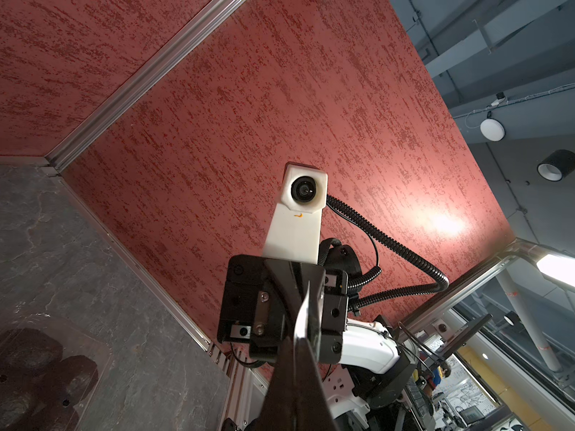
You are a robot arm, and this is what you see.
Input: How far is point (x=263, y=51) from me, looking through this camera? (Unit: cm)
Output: 64 centimetres
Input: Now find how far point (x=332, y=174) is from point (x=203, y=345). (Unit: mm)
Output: 600 millimetres
